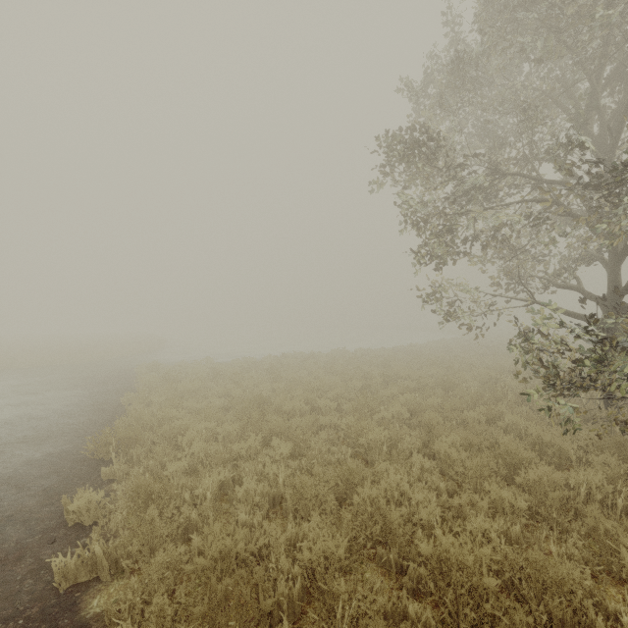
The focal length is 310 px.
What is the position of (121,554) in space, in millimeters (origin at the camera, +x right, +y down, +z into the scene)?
(-2190, 2736, 3566)

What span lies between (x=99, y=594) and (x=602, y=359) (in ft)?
23.5

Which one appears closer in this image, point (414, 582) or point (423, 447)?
point (414, 582)

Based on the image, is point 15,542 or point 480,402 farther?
point 480,402

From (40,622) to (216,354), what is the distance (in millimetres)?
22779

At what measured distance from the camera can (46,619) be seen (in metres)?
3.00

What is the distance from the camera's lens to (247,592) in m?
2.59

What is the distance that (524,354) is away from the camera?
6.39m

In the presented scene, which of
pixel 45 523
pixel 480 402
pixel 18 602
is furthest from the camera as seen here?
pixel 480 402

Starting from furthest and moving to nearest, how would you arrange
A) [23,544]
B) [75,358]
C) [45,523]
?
[75,358] > [45,523] > [23,544]

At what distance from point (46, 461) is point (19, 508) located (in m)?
1.85

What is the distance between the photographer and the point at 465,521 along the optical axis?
385cm

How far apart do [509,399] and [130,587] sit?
8.67 meters

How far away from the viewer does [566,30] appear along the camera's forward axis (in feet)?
20.4

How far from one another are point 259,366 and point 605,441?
12999mm

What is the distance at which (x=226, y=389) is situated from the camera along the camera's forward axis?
10.7 meters

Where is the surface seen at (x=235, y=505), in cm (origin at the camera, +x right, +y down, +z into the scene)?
(-118, 286, 468)

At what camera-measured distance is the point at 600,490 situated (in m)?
4.56

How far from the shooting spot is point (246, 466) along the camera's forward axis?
5445 millimetres

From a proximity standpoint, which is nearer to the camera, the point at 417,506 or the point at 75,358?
the point at 417,506

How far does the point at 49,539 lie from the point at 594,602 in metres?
6.09
